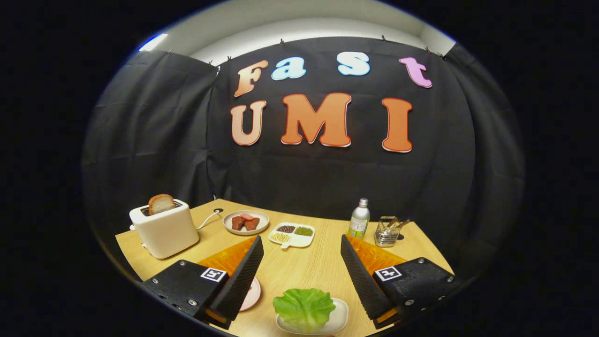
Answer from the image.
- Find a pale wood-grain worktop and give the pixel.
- 299,271
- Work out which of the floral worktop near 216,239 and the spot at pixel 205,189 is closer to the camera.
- I can't find the floral worktop in this picture.
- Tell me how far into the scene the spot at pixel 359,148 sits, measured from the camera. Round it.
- Close to 26 in.
